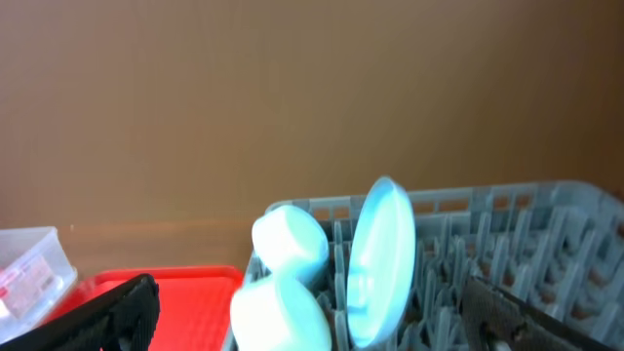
Fingertips to the bowls located at (288, 239): how far in centimeters? Use a full sentence. Measured from the fingertips, the bowls located at (288, 239) is 32.0 cm away.
